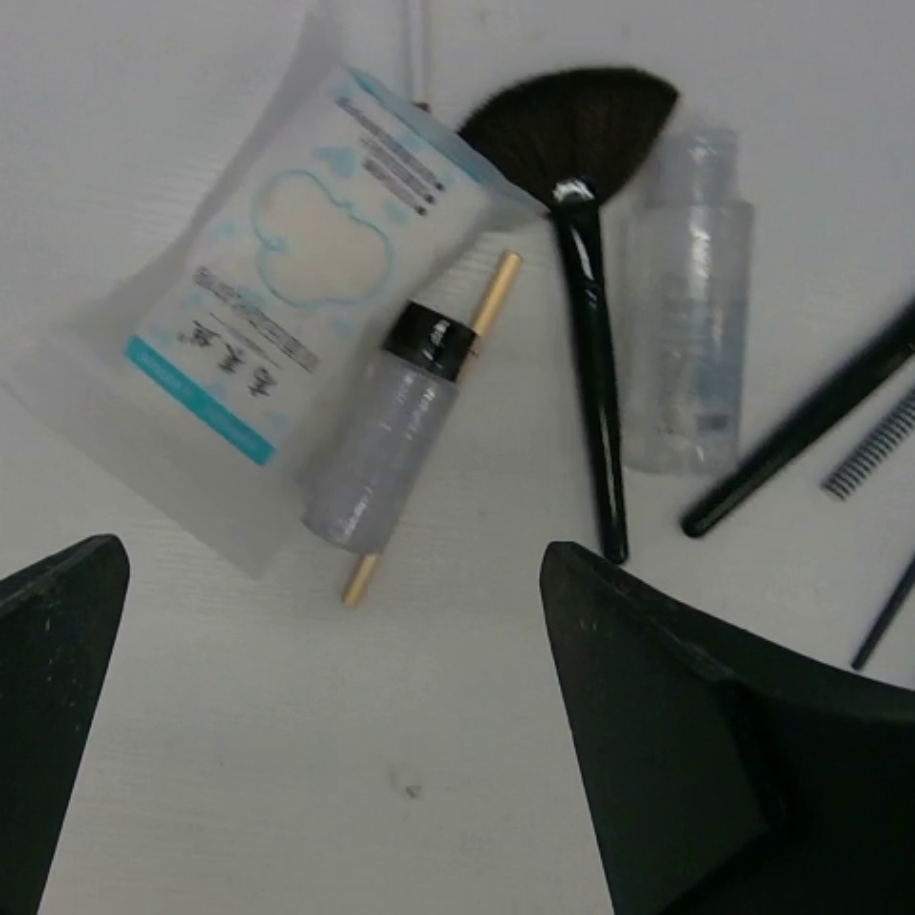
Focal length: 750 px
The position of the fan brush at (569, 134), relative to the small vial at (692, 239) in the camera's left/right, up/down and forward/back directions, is 1.5 inches left, 1.6 inches up and 0.5 inches forward.
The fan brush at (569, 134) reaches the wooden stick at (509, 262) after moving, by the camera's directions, 0.7 inches left, 1.6 inches down and 0.6 inches forward.
